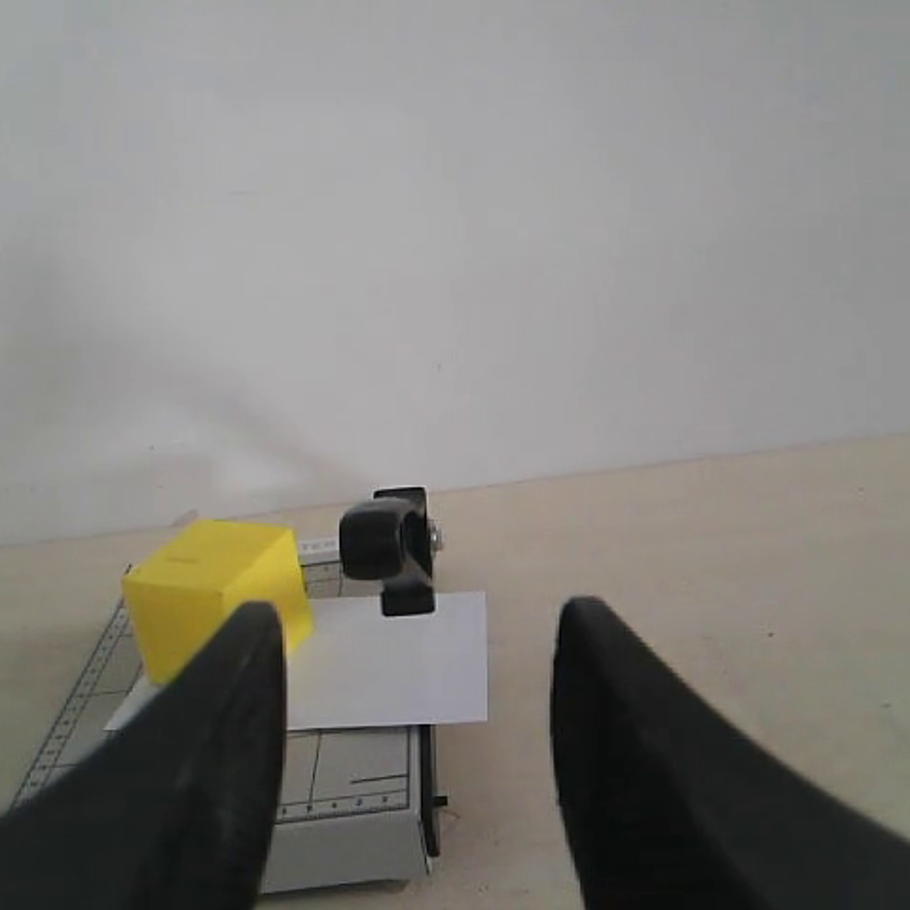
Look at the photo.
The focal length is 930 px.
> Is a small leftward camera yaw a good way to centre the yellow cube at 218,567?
yes
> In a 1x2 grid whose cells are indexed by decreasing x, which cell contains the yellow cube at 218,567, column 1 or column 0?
column 1
